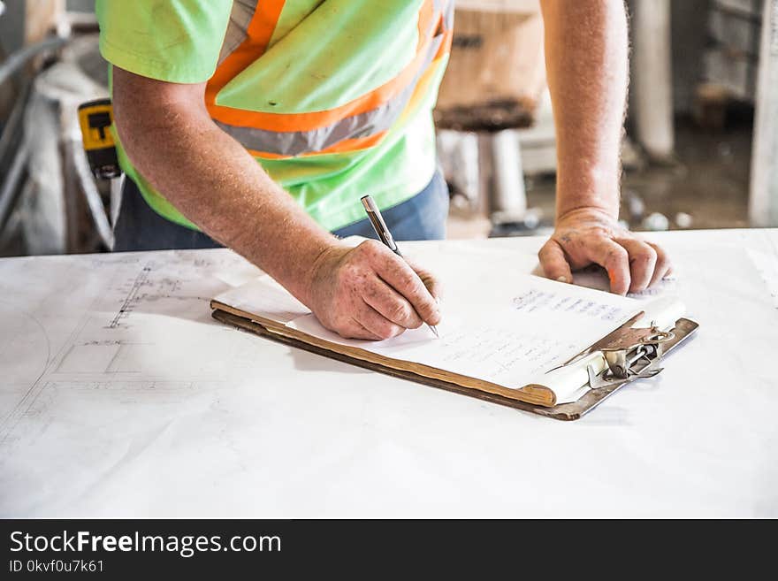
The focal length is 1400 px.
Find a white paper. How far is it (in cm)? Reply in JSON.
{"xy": [478, 319], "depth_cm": 94.3}
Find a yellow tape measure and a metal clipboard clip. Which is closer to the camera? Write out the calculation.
Yellow tape measure: at (99, 138), depth ≈ 118.5 cm
Metal clipboard clip: at (630, 356), depth ≈ 87.6 cm
Depths: 87.6 < 118.5
Closer to the camera: metal clipboard clip
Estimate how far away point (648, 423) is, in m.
0.825
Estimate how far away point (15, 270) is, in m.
1.097
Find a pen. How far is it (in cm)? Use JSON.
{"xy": [385, 233], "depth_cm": 97.4}
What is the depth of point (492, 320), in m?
0.940
